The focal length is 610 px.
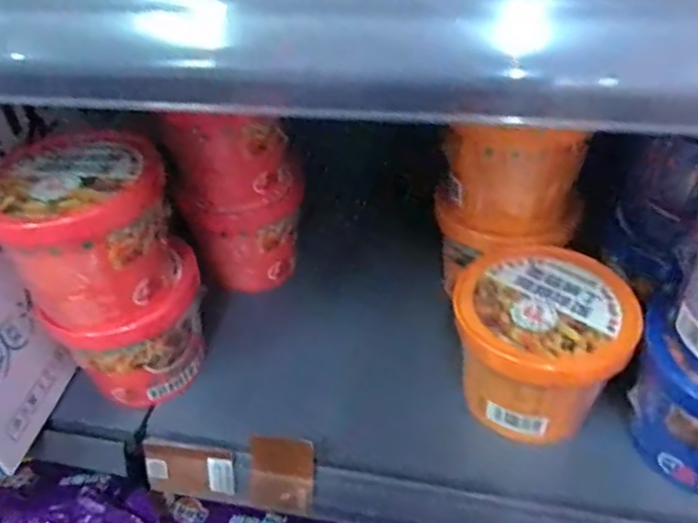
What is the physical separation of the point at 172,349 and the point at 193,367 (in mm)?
42

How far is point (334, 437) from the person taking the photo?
1.884 feet

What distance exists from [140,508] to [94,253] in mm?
368

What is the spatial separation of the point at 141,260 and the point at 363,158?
22.2 cm

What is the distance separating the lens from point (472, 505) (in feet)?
1.41

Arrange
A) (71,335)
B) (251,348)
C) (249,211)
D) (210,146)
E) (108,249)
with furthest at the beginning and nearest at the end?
1. (251,348)
2. (249,211)
3. (210,146)
4. (71,335)
5. (108,249)

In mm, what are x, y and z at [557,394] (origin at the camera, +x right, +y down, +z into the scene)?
(132, 84, 390)

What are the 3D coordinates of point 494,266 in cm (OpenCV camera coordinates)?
(10.4, 0.4, 43.8)

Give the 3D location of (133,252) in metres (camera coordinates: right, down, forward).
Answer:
(-0.135, -0.005, 0.376)

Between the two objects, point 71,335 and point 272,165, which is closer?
point 71,335

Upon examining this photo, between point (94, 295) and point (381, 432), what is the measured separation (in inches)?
11.97

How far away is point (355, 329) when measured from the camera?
0.58 metres

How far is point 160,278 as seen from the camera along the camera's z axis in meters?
0.41

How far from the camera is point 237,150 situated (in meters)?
0.47

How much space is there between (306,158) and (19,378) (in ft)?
0.91

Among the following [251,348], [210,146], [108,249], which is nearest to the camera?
[108,249]

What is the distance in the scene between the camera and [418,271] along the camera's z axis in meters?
0.56

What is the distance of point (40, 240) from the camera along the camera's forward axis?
345 mm

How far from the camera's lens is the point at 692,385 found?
0.37 meters

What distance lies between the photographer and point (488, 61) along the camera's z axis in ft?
0.75

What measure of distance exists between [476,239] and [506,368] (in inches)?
4.77

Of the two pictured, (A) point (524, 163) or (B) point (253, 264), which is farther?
(B) point (253, 264)

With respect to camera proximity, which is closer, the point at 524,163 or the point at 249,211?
the point at 524,163
